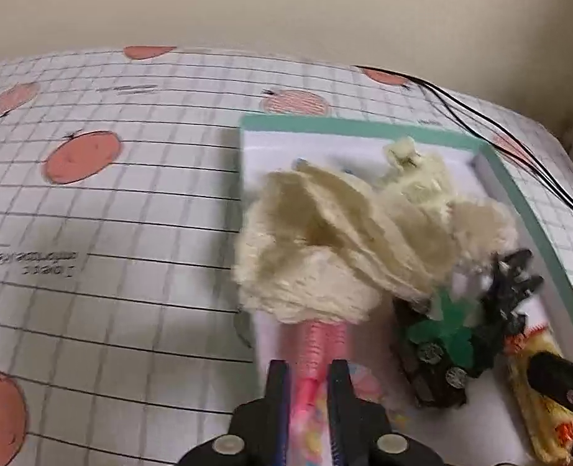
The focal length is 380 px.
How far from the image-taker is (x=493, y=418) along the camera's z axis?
0.602 ft

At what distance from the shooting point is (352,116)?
363 mm

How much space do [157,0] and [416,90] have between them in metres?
0.347

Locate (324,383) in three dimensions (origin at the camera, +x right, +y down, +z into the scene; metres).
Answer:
(0.017, 0.069, 0.166)

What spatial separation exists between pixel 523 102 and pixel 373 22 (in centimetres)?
26.9

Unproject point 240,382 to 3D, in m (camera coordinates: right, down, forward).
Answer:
(-0.024, 0.077, 0.186)

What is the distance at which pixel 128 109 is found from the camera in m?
0.328

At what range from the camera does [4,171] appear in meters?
0.262

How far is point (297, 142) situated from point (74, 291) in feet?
0.657

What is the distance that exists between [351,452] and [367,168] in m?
0.259

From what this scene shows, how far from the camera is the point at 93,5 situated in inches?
15.72

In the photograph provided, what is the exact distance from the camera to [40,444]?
0.145m

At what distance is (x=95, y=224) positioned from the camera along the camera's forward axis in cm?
23.9

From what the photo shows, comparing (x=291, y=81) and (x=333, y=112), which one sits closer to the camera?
(x=333, y=112)

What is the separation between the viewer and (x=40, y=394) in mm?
162

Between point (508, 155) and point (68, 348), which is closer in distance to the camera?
point (68, 348)

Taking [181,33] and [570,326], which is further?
[181,33]
